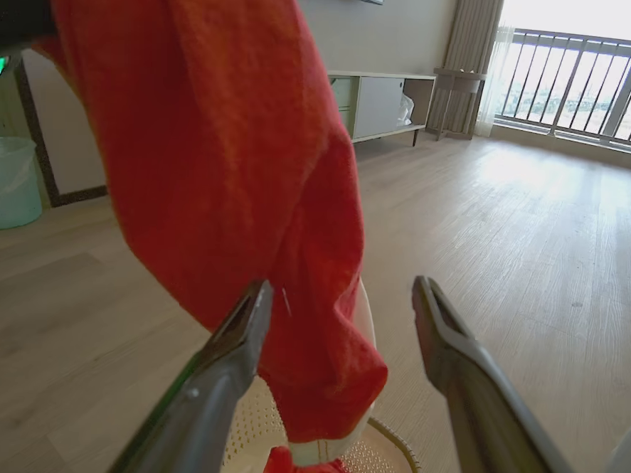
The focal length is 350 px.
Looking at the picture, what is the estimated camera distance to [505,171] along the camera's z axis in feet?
6.926

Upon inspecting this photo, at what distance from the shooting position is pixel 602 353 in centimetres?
79.8

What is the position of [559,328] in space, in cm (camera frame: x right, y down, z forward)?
(63.2, 24.1, 86.7)

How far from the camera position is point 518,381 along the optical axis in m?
0.717

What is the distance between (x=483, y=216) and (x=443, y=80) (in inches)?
75.03

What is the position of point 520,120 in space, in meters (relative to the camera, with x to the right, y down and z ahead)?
(1.886, -1.068, 3.087)

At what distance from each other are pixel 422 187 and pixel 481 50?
194.9 centimetres

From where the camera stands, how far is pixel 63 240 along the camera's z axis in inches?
44.04

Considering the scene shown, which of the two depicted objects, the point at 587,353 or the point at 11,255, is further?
the point at 11,255

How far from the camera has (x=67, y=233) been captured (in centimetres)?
115.8

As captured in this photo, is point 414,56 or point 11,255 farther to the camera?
point 414,56

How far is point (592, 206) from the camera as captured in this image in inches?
65.97

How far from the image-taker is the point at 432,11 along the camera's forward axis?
2658 mm

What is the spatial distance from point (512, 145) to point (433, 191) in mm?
1641

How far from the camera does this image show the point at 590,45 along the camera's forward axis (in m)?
2.623

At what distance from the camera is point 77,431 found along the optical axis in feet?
1.951

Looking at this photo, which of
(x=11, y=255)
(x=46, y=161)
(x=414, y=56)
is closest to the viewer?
(x=11, y=255)

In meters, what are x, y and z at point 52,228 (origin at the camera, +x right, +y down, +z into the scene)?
(-0.853, -0.025, 1.177)

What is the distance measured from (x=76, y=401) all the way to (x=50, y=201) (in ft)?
3.097

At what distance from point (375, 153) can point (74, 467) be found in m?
2.047

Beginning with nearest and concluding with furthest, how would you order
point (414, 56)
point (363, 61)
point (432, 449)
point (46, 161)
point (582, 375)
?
point (432, 449), point (582, 375), point (46, 161), point (363, 61), point (414, 56)

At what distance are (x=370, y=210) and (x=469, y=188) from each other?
0.687 meters

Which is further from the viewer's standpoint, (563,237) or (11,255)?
(563,237)
